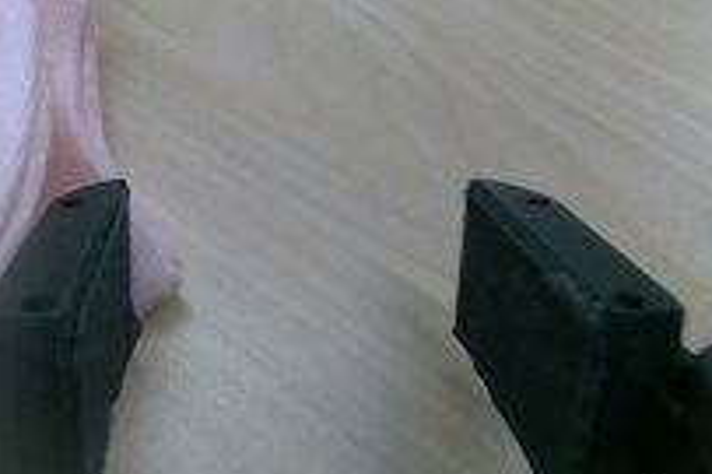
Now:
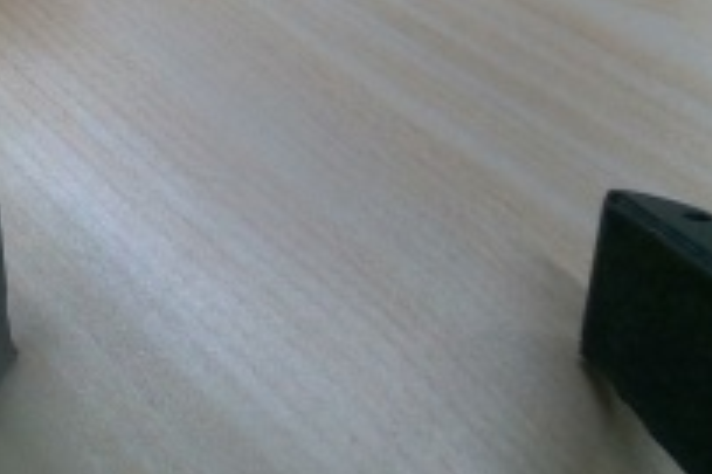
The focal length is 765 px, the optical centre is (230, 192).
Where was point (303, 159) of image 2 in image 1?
out of view
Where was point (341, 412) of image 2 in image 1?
out of view
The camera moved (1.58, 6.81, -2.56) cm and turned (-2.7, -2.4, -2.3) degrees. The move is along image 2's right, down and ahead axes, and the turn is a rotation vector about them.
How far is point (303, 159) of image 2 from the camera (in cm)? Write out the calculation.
In image 1: out of view, so can't triangulate
Depth ≈ 11.9 cm
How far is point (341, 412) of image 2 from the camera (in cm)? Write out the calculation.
In image 1: out of view, so can't triangulate
Depth ≈ 10.0 cm
